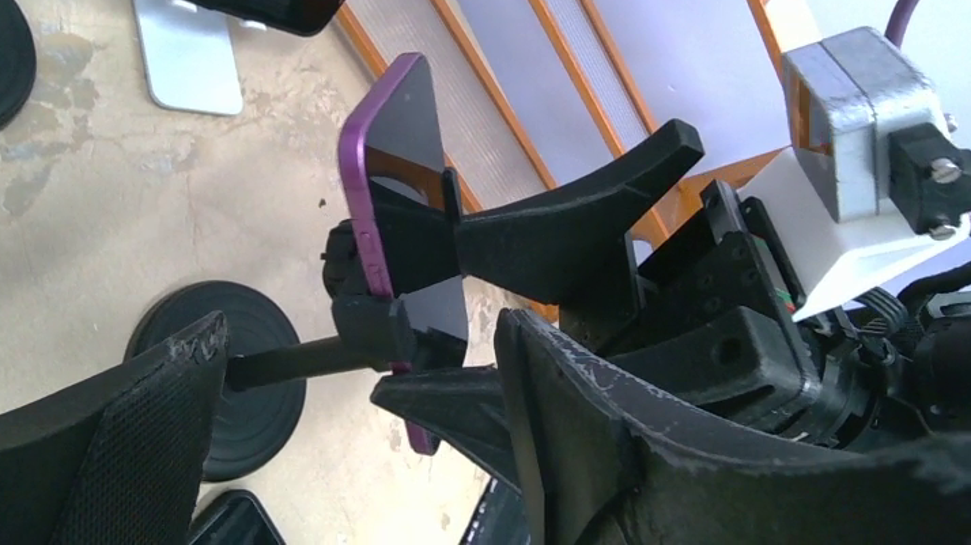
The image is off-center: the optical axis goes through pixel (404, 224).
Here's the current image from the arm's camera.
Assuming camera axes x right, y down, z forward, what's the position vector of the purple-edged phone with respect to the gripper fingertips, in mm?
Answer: (4, -50, 17)
